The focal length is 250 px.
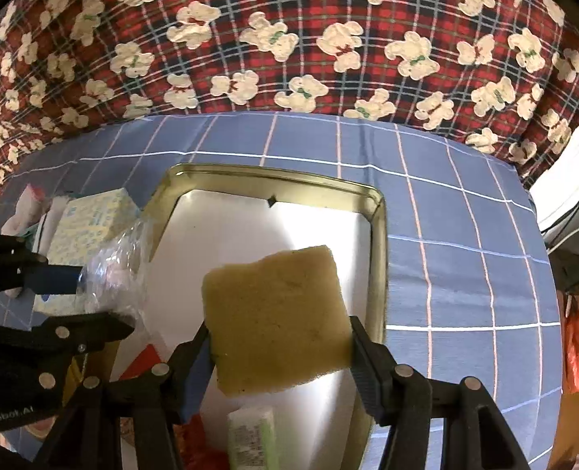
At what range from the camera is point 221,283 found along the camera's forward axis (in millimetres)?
104

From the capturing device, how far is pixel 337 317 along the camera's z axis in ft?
0.327

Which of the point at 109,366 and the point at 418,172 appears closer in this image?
the point at 109,366

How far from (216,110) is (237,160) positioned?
14.2 cm

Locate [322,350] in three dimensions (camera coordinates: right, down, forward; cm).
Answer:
(1.4, 4.7, 9.4)

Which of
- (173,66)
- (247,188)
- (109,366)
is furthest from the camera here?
(173,66)

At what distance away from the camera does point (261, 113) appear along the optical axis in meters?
0.341

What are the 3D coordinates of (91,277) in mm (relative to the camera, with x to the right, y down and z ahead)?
(-106, 20, 101)

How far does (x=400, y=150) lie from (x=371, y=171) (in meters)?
0.073

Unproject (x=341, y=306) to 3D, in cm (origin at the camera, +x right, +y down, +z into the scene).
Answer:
(2.3, 3.1, 10.3)

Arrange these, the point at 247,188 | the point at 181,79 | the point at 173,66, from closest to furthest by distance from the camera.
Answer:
the point at 247,188
the point at 173,66
the point at 181,79

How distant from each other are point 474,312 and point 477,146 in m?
0.303

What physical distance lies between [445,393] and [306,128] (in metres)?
0.331

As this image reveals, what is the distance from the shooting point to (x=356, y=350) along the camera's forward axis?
9.0 centimetres

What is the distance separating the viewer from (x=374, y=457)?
129mm

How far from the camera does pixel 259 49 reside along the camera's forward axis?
26.2 centimetres

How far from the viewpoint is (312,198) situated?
0.231 metres

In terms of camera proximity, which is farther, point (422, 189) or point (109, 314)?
point (422, 189)

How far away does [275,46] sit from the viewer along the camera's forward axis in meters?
0.258

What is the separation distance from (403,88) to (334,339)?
347 millimetres

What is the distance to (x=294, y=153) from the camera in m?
0.295

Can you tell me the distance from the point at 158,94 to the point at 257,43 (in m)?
0.178

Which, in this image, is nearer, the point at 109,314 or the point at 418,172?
the point at 109,314
